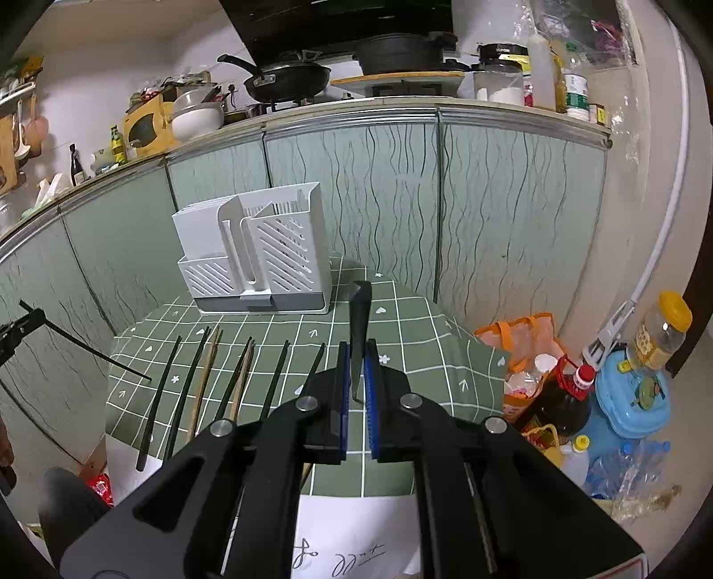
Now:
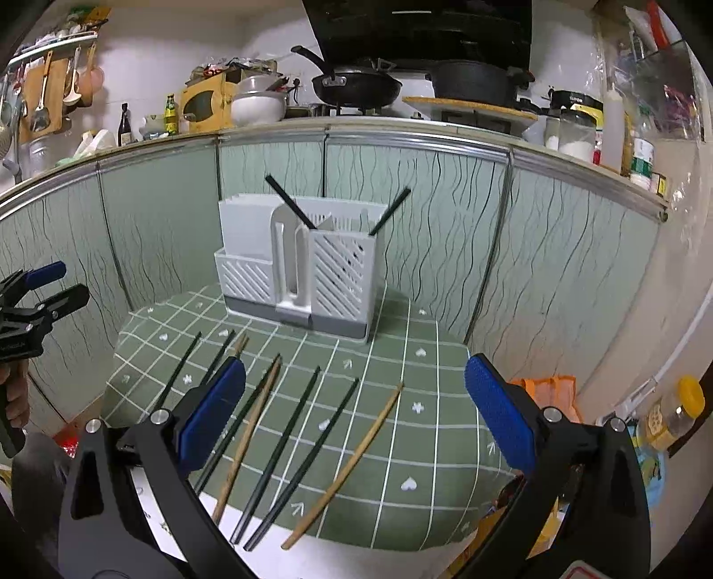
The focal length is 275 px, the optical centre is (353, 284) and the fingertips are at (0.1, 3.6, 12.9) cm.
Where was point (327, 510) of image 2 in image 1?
[315, 468]
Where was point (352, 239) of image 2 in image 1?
[288, 217]
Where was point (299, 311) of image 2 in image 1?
[261, 294]
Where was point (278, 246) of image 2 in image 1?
[229, 240]
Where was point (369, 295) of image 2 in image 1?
[317, 265]
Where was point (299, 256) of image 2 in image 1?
[248, 245]
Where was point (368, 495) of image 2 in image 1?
[350, 447]
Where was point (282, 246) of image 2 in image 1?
[232, 240]
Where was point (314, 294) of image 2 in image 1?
[270, 276]
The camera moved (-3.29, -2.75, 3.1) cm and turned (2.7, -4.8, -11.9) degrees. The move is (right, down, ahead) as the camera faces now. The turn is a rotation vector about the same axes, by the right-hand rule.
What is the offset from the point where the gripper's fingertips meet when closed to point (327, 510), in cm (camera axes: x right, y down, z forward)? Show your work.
Same point in image 1: (315, 468)
Lens distortion: too large to triangulate
Estimated depth ~ 18.7 cm
Right of the camera ~ -2.4 cm
Down from the camera ~ 20.8 cm
From the fingertips = (right, down, depth) - fingertips = (-2.4, 20.8, 18.7) - (0.1, 3.6, 12.9) = (-2.5, 17.2, 5.8) cm
Would closing now pinch that exact spot? no
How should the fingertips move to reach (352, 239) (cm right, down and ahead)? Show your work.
Same point in image 1: (288, 217)
Lens distortion: small
Corrected for the turn = (288, 217) rotated by (-2.7, 4.8, 11.9) degrees = (326, 222)
Shift in x = 326 - 352 = -26 px
Pixels from centre = 326 - 353 = -27 px
Depth = (focal length * move right - pixels from centre * move ahead) / shift = (275 * (-3.29) - (-27) * 3.1) / (-26) = (-904.75 - (-83.7)) / (-26) = -821.05 / (-26) = 31.6 cm
Right of the camera = (x - centre x) * depth / focal length = (352 - 353) * 31.6 / 275 = -0.1 cm
Down from the camera = (y - centre y) * depth / focal length = (239 - 284) * 31.6 / 275 = -5.2 cm
From the fingertips = (right, down, depth) - fingertips = (-0.1, -5.2, 31.6) - (0.1, 3.6, 12.9) = (-0.2, -8.8, 18.7) cm
Would closing now pinch that exact spot? no
